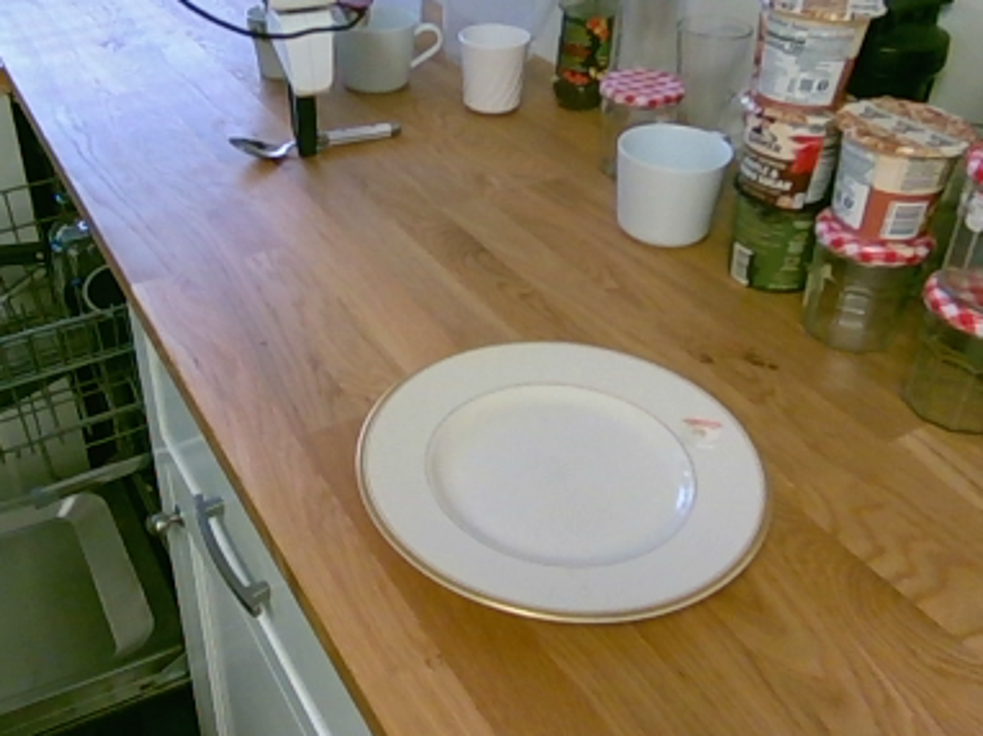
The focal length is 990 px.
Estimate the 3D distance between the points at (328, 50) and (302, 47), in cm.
2.4
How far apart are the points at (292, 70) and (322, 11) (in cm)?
6.1
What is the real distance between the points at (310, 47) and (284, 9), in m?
0.04
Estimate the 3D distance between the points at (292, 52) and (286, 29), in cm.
2.1
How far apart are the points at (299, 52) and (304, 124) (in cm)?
11.8
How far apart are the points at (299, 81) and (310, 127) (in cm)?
10.3
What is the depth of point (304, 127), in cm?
102.0
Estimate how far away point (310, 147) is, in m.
1.04
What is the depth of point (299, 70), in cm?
91.7
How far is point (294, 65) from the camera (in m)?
0.91
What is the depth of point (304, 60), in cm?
91.3
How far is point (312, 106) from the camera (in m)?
1.00
